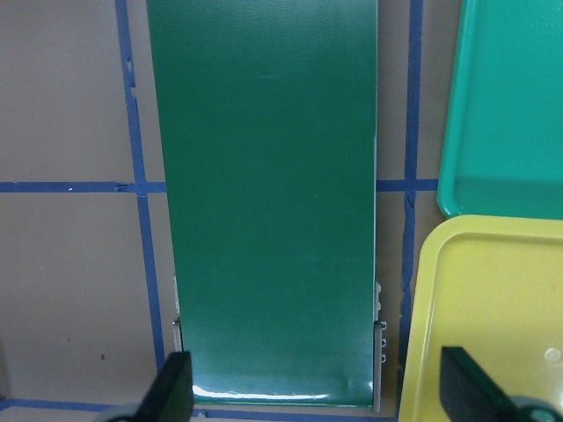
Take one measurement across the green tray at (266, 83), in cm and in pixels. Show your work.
Physical span ≈ 14.5 cm
Edges: (169, 203), (373, 203)
Apparent span = 373 - 169 = 204 px
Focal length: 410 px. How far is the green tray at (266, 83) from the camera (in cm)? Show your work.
Depth = focal length · physical span / apparent span = 410 · 14.5 / 204 = 29.1 cm
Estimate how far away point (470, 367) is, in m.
0.127
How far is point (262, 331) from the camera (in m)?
0.315
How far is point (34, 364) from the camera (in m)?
0.429
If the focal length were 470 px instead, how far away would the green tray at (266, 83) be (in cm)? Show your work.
Depth = focal length · physical span / apparent span = 470 · 14.5 / 204 = 33.4 cm
